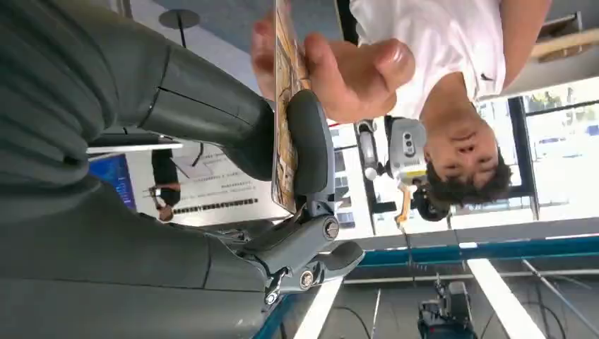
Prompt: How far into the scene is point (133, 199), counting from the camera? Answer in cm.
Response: 631 cm

